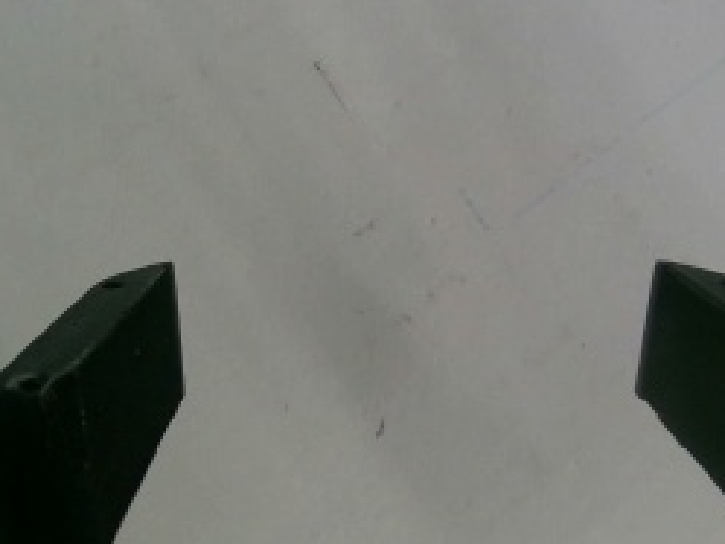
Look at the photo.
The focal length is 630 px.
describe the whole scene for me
A plain light grey surface fills most of the view, with small dark scuffs and a faint bluish line toward the upper right. Two black gripper fingers come in from the left and right edges, set apart with no object between them. Soft, faint shadows fall across the surface.
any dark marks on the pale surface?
Yes, several small ones.
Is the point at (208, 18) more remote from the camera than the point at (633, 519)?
No
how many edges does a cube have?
12 edges
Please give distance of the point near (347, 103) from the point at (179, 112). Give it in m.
0.044 m
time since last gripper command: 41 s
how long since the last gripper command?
It has been 41 s since the last gripper command.
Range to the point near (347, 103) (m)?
0.167 m
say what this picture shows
A close view of a pale grey, scuffed surface with a dark gripper finger at each side and nothing held between them.
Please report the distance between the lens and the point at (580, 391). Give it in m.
0.182 m
